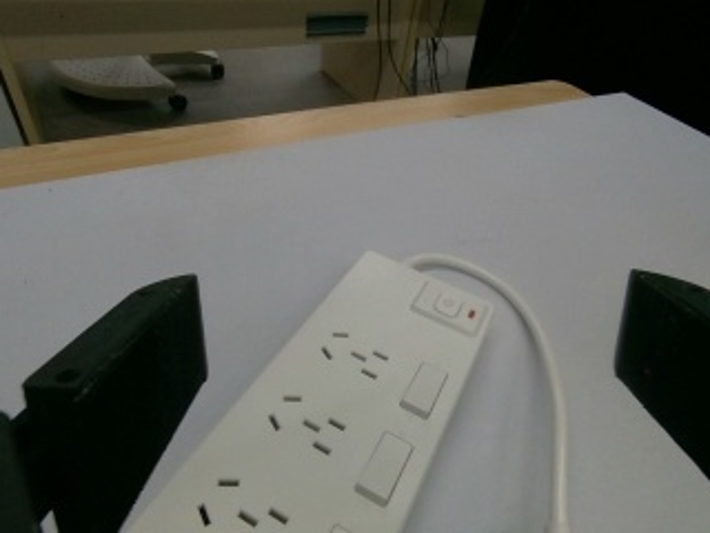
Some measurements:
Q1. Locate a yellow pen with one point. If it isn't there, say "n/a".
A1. n/a

